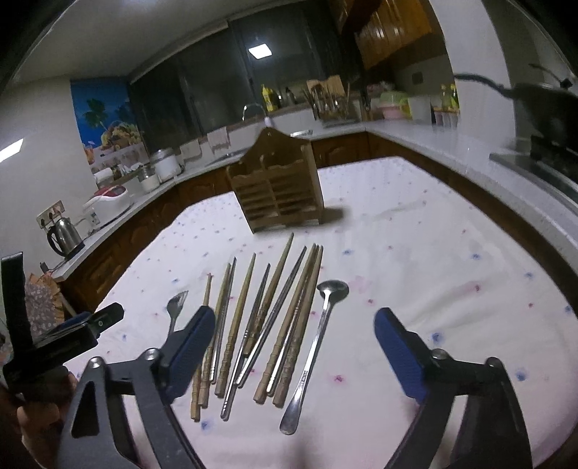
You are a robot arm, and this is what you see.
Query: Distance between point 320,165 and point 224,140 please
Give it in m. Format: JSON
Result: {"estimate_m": 1.011}
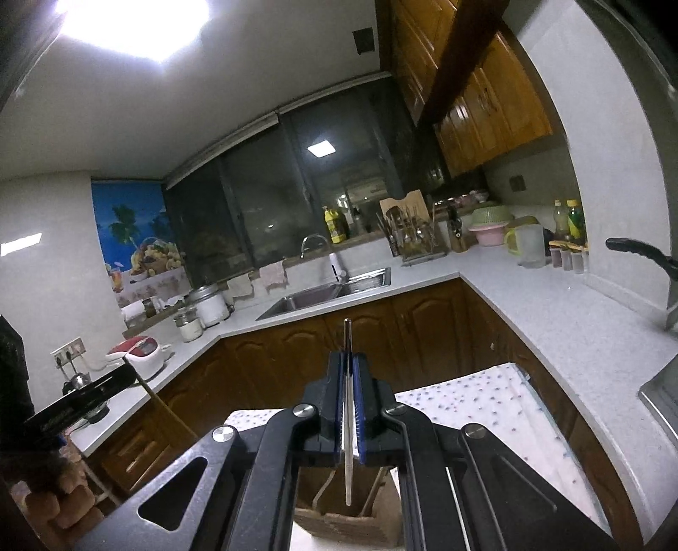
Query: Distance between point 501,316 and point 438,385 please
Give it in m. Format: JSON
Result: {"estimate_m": 0.303}
